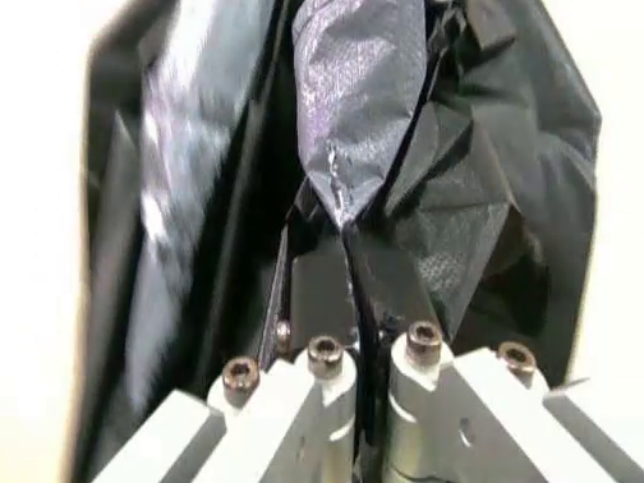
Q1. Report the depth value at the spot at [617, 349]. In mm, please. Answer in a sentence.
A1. The distance between the lens and the spot at [617, 349] is 273 millimeters.

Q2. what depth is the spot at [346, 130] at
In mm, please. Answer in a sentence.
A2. The camera sees the spot at [346, 130] at a depth of 120 millimeters.

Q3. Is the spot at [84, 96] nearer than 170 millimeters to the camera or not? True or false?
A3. false

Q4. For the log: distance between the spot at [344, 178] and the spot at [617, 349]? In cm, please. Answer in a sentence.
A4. The real-world distance between the spot at [344, 178] and the spot at [617, 349] is approximately 24.8 centimeters.

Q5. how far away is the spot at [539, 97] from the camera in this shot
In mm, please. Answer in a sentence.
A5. The distance from the camera to the spot at [539, 97] is 231 millimeters.

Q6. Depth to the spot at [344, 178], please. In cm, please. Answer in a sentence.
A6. The spot at [344, 178] has a depth from the camera of 11.8 centimeters.

